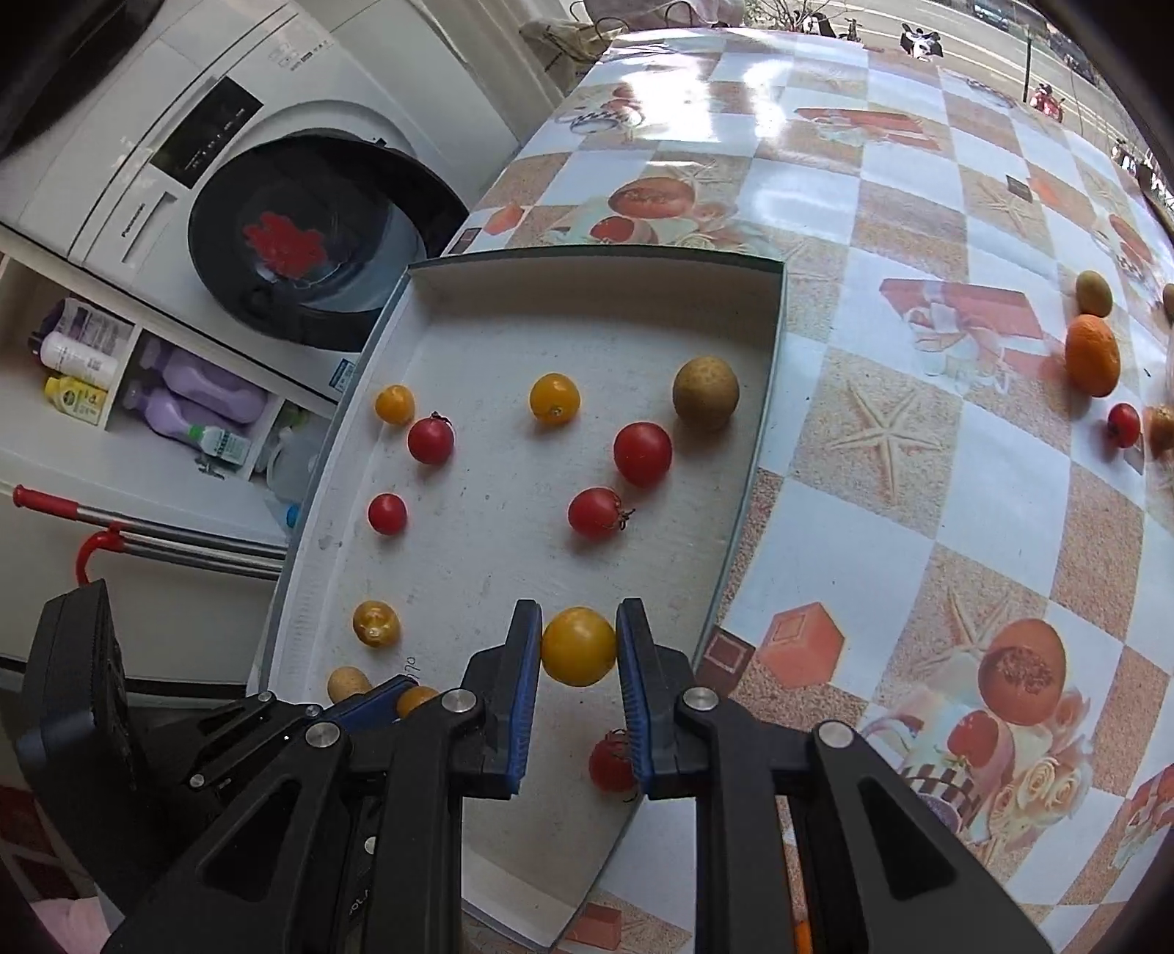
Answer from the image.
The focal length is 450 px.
Q1. Relative to the photo, should the red tomato located at (642, 448) be pushed down or up so it arrives at the yellow tomato located at (577, 641)? Answer in JSON.
A1. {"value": "down"}

Q2. Which way, up or down in the image, would the tray located at (470, 329) have to slide to end up at the yellow tomato located at (577, 641)? Answer in JSON.
A2. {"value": "down"}

Q3. to bring the tray located at (470, 329) to the yellow tomato located at (577, 641), closer to camera or farther from camera? Answer in JSON.
A3. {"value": "closer"}

Q4. Considering only width, is the red tomato located at (642, 448) narrow enough to pass between fingers opened to 43 millimeters? Answer in JSON.
A4. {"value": true}

